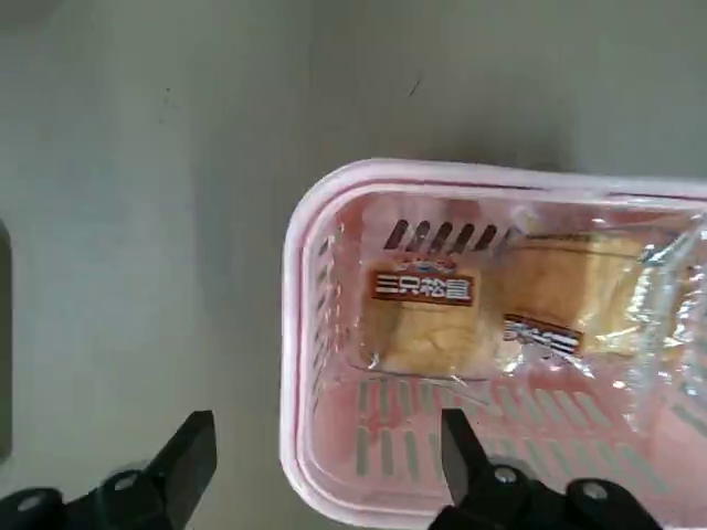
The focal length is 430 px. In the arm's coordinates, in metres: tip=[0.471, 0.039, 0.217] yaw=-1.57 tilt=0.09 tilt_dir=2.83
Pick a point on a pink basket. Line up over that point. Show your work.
Pink basket: at (359, 430)
Going straight down, the gripper lands at: (348, 308)
Gap right in the picture ≈ 0.007 m
Gap up in the picture ≈ -0.089 m
Picture right, in the arm's axes = (cos(yaw), sin(yaw)) = (cos(-1.57), sin(-1.57)) = (0.001, -1.000)
Picture up, in the arm's axes = (-sin(yaw), cos(yaw)) = (1.000, 0.001)
Move = gap right * picture right + gap up * picture up = 0.007 * (0.001, -1.000) + (-0.089) * (1.000, 0.001) = (-0.089, -0.007) m
New position = tip + move = (0.471, 0.039) + (-0.089, -0.007) = (0.382, 0.032) m
Distance to move = sqrt((-0.089)^2 + (-0.007)^2) = 0.089 m
Lined up before moving (within 0.02 m)? 0.089 >= 0.02, so no
